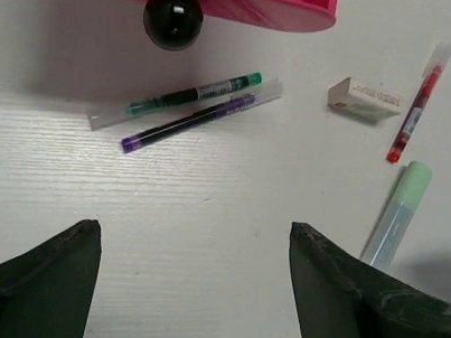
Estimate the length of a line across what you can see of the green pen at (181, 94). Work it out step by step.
Real span ≈ 14.1 cm
Edge pixels: (89, 119), (259, 74)
Span in pixels = √((259 − 89)² + (119 − 74)²) = 176 px
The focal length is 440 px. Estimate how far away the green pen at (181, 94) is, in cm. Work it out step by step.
Distance from the camera = focal length × real span ÷ span in pixels = 440 × 14.1 ÷ 176 = 35.2 cm
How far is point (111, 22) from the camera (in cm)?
33.2
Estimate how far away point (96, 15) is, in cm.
32.9
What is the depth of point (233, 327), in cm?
33.2
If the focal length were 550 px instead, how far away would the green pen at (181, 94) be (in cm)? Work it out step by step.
Distance from the camera = focal length × real span ÷ span in pixels = 550 × 14.1 ÷ 176 = 44.1 cm
